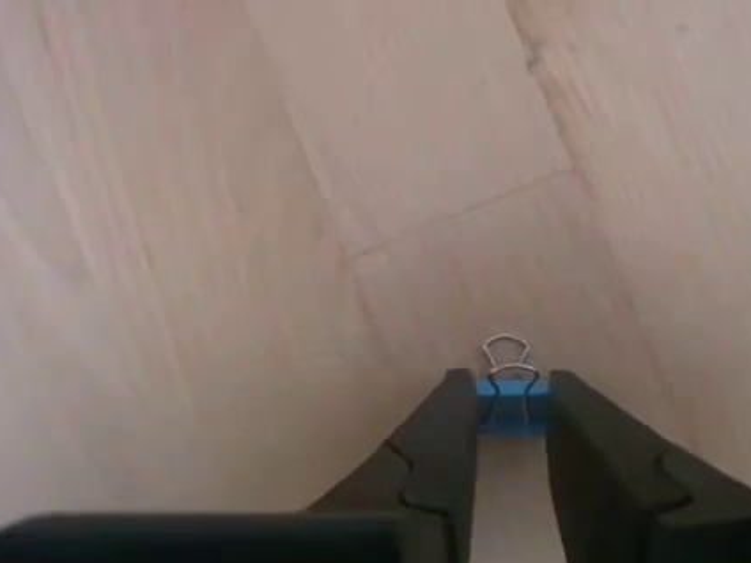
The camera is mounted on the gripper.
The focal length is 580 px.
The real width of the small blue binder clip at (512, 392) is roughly 0.013 m.
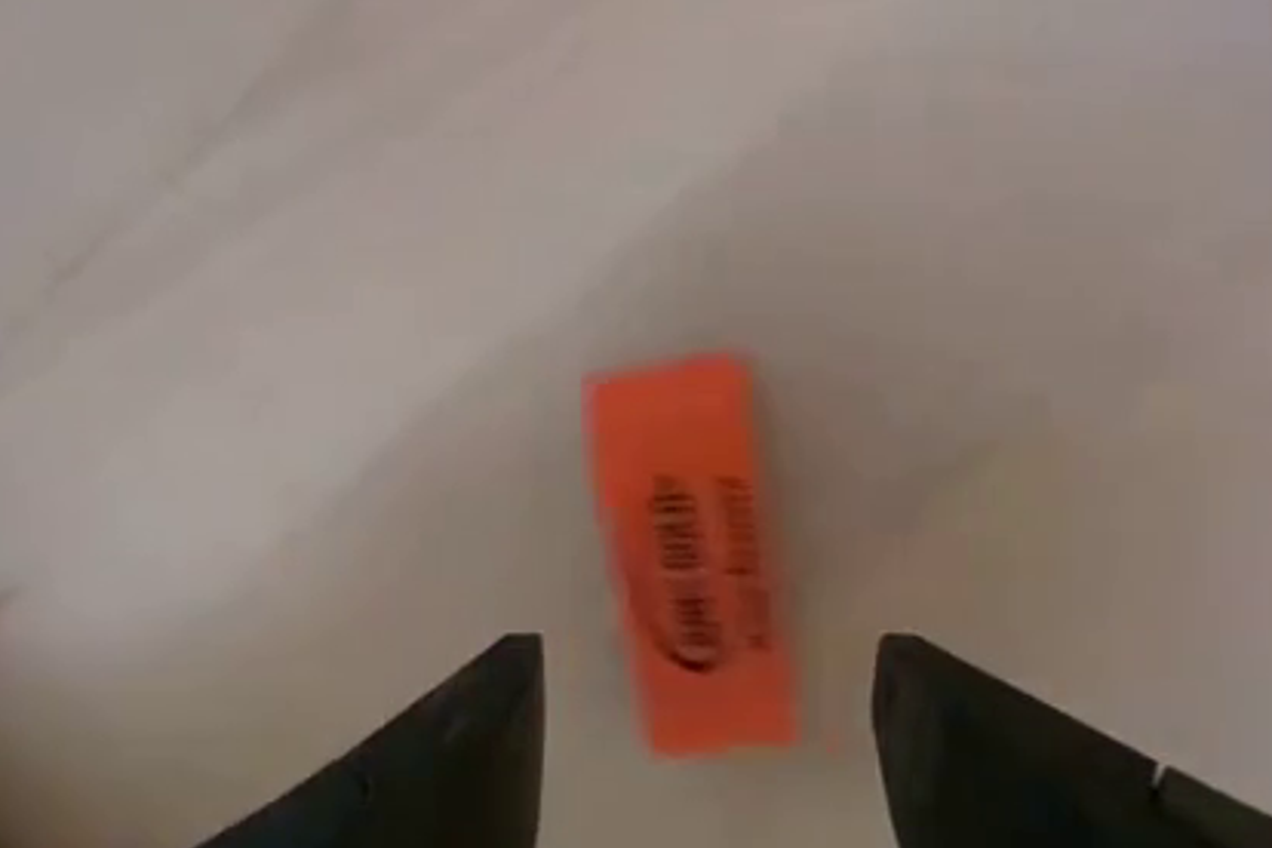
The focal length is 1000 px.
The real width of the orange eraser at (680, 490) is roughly 0.019 m.
